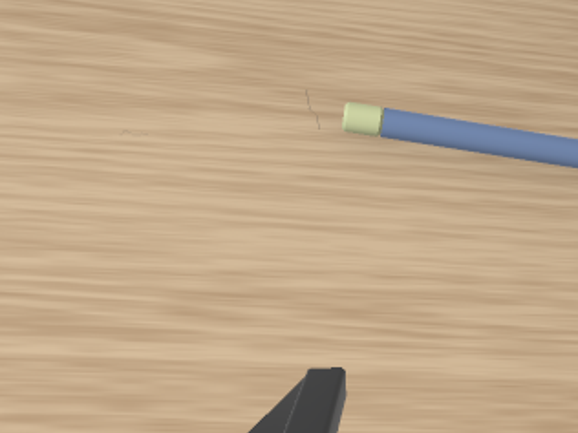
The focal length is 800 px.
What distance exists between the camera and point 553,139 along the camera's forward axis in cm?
23.3

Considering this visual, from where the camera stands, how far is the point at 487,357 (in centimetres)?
20.5

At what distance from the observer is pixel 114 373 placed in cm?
20.2

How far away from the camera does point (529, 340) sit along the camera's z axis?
0.208 metres

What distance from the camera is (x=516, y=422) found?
0.643 feet

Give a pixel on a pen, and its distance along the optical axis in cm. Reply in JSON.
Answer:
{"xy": [511, 143], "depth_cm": 23.3}

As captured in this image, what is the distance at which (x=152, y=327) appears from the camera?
8.19 inches
